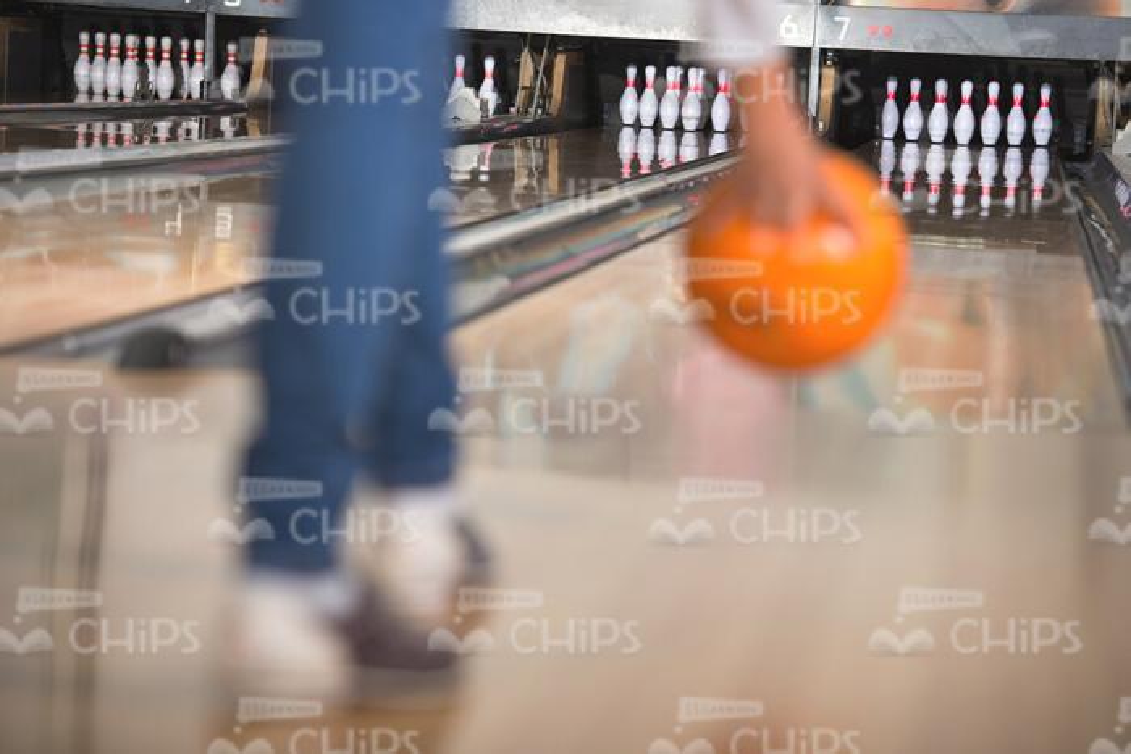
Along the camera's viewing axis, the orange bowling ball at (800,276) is 7.9 feet out.
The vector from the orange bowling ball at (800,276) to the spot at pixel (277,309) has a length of 1.7 feet.
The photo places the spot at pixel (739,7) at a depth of 7.5 feet.
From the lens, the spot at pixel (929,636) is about 7.6 feet away.
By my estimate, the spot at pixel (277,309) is 7.6 feet from the camera.
